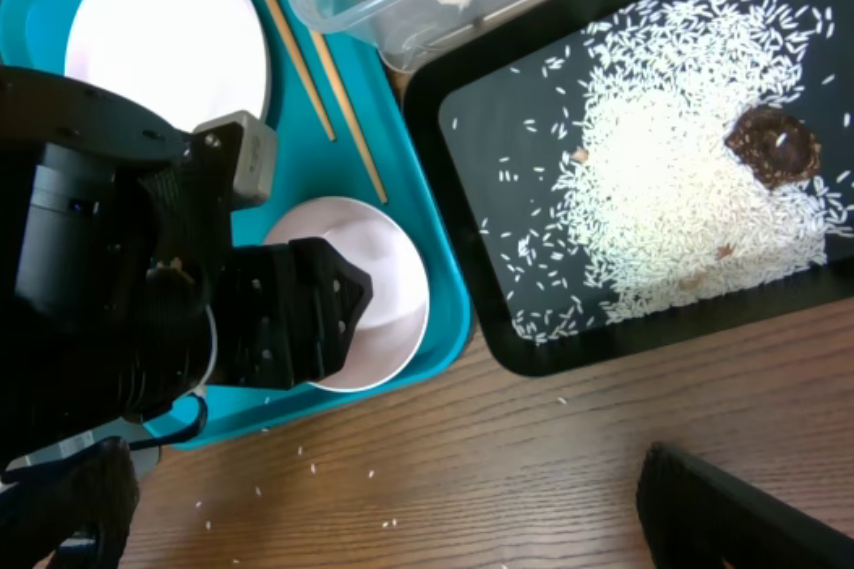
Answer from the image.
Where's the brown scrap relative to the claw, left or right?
right
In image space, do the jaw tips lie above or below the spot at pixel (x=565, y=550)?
above
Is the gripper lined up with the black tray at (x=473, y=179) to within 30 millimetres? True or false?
false
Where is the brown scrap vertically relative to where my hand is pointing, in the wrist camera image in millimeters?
up 23
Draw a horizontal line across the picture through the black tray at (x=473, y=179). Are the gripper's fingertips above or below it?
below
